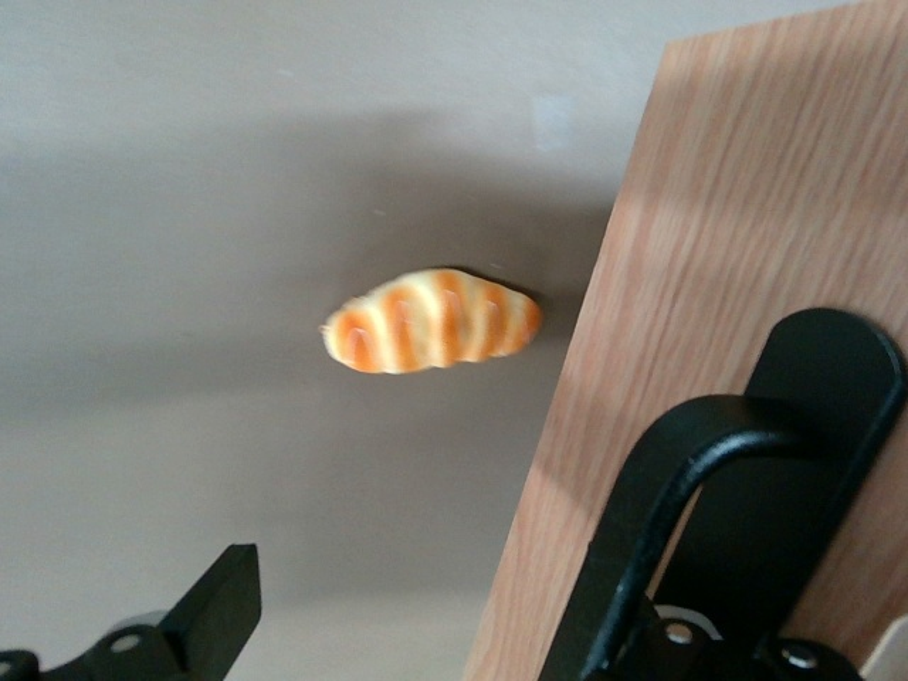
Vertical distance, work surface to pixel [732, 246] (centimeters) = 22.6
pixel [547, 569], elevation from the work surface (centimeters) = 20.6
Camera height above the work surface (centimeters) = 33.7
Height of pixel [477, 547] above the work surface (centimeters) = 0.0
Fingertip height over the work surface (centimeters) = 20.6
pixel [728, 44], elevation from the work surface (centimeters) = 20.0
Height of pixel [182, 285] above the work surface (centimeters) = 0.0
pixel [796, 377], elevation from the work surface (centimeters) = 25.7
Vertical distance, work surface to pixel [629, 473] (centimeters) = 25.4
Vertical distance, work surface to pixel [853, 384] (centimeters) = 26.7
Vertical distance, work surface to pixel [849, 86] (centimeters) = 23.7
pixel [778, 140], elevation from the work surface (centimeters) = 22.7
